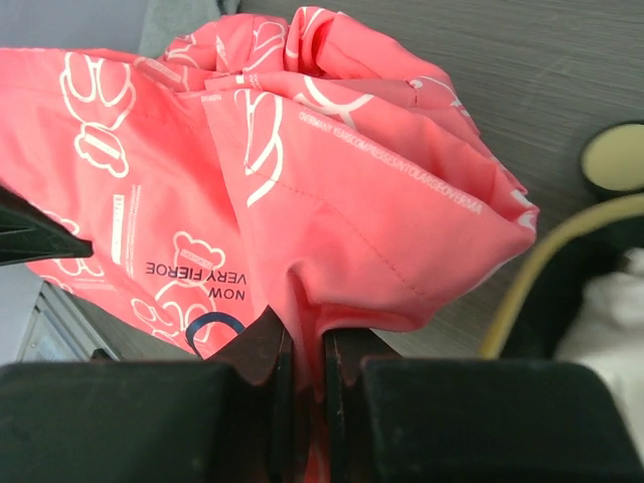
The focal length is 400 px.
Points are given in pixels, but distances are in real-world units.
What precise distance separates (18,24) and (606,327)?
28.76 inches

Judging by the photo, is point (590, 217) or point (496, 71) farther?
point (496, 71)

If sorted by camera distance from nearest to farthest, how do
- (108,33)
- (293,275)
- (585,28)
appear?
(293,275), (585,28), (108,33)

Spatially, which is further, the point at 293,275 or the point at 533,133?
the point at 533,133

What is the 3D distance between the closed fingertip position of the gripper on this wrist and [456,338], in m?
0.256

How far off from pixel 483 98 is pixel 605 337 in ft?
0.762

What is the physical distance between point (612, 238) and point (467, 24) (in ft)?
0.826

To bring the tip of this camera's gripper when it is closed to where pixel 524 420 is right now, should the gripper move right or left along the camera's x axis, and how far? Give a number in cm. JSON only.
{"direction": "right", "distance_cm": 1.9}

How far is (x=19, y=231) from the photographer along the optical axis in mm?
249

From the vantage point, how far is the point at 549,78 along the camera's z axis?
0.336 metres

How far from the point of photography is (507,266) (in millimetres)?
342

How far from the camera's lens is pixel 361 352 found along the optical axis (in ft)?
0.272

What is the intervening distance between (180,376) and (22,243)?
28.6cm

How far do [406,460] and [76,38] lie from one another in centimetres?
73.5

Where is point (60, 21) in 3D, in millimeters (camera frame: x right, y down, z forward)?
(-364, -320, 557)

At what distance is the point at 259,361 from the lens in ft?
0.250

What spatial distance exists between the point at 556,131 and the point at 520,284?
172 mm

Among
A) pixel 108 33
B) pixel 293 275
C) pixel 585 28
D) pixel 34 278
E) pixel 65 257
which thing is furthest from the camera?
pixel 34 278

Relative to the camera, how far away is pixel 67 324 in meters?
0.683

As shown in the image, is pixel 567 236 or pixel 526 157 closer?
pixel 567 236

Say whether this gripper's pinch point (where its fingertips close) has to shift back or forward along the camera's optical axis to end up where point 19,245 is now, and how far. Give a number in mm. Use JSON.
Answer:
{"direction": "forward", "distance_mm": 107}

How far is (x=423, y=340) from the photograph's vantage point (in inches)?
14.76

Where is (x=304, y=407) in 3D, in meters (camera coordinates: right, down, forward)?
(-0.003, 0.037, 0.091)

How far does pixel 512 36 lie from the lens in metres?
0.353

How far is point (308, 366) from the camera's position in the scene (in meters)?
0.093

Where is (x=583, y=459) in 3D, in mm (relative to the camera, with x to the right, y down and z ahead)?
(20, 16, 29)

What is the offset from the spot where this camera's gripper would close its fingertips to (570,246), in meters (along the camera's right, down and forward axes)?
(0.161, -0.018, 0.096)
